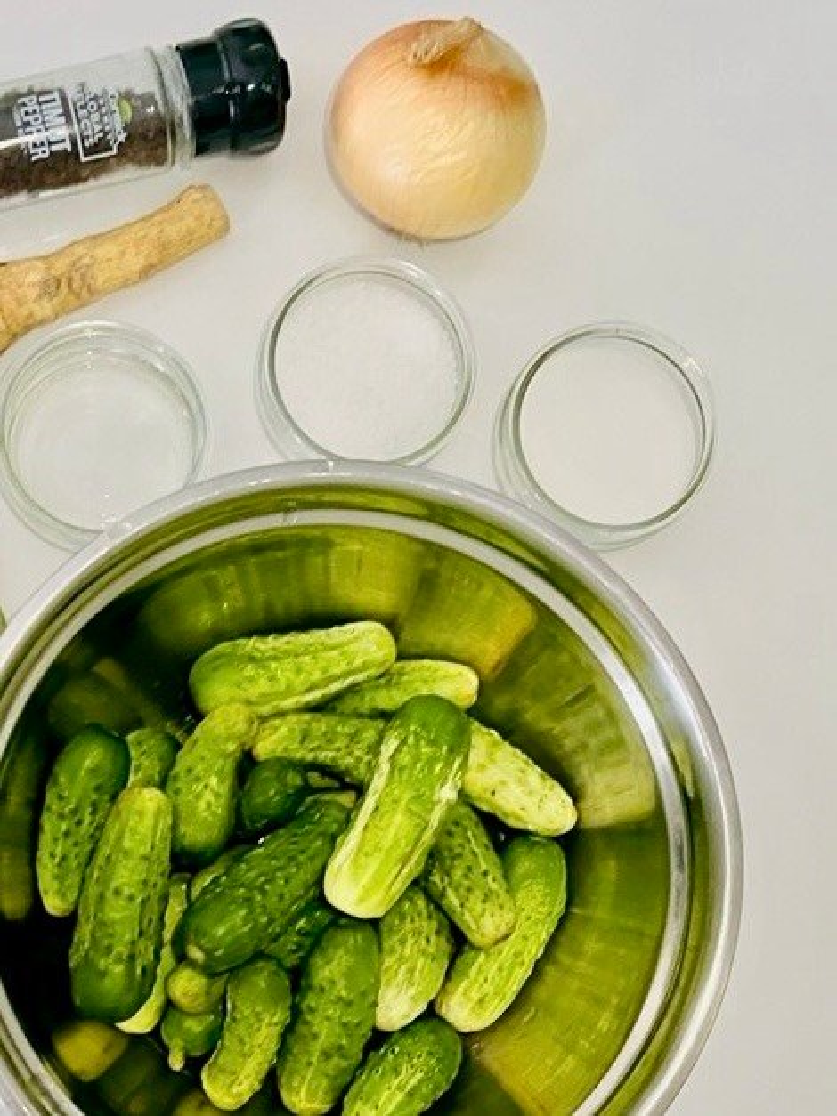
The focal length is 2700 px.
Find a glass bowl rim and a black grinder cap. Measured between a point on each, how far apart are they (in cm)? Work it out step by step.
Glass bowl rim: at (529, 483), depth ≈ 81.1 cm
Black grinder cap: at (235, 89), depth ≈ 78.7 cm
Difference in the image plane ≈ 14.4 cm
Depth difference = 81.1 − 78.7 = 2.4 cm
Distance = √(difference in the image plane² + depth difference²) = √(14.4² + 2.4²) = 14.6 cm
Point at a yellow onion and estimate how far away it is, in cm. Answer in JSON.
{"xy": [437, 129], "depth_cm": 77.9}
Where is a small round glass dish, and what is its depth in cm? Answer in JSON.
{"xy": [606, 433], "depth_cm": 83.9}
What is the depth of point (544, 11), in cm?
84.3
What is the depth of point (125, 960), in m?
0.700
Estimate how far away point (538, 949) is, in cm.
74.3
